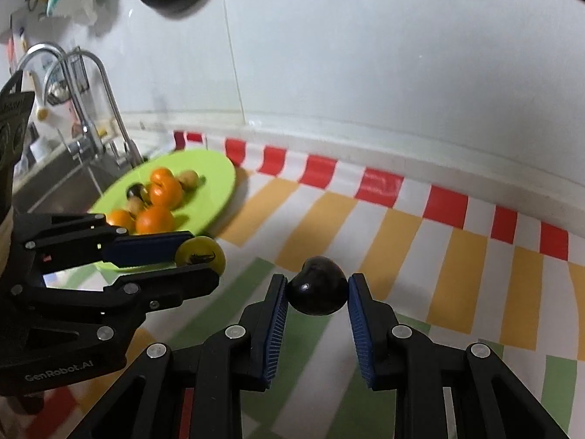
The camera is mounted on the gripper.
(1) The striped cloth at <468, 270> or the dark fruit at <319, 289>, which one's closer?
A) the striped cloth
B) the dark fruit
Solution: B)
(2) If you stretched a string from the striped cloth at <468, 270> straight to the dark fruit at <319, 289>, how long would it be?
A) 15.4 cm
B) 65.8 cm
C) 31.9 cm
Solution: A)
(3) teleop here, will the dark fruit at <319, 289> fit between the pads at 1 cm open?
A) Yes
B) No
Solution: B)
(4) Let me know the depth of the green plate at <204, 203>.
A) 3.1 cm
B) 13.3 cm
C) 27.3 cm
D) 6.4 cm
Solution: C)
